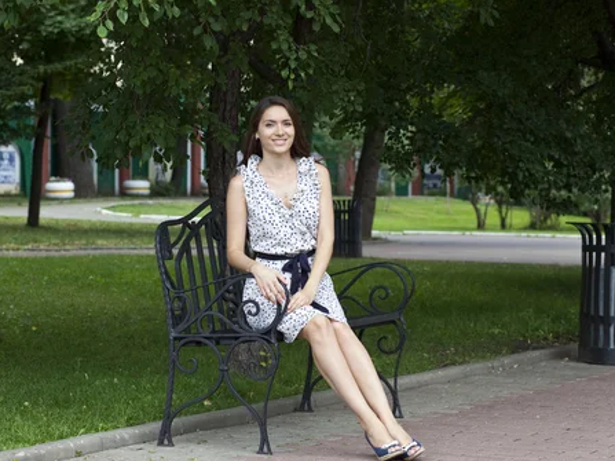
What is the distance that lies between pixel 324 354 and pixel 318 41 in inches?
163

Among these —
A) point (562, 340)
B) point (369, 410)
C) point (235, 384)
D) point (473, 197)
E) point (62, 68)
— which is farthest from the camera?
point (473, 197)

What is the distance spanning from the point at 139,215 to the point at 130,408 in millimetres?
37168

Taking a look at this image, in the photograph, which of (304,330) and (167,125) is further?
(167,125)

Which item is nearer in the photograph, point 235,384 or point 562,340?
point 235,384

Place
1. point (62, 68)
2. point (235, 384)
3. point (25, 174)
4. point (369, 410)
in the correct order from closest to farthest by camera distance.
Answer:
point (369, 410)
point (235, 384)
point (62, 68)
point (25, 174)

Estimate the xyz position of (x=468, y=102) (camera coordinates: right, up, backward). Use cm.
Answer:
(178, 142, -1688)

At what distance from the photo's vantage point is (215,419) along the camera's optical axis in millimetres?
8211

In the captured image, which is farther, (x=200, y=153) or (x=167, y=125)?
(x=200, y=153)

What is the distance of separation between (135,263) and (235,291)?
1297cm

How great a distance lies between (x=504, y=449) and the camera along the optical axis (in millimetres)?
7665

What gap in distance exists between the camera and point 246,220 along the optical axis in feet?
26.8

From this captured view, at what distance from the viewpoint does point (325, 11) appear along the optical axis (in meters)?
9.17

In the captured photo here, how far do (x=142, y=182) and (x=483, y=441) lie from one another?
53.1 metres

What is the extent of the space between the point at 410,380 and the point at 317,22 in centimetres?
244

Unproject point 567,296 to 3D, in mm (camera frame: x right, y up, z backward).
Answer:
(2982, -757, -17533)

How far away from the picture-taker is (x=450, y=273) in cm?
2108

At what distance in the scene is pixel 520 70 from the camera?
15.4m

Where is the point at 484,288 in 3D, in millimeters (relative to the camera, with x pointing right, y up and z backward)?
(2134, -695, -18361)

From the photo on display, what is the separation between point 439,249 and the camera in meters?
30.3

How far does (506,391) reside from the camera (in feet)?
32.5

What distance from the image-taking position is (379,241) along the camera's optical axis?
32.7 metres

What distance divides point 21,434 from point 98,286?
1015 centimetres
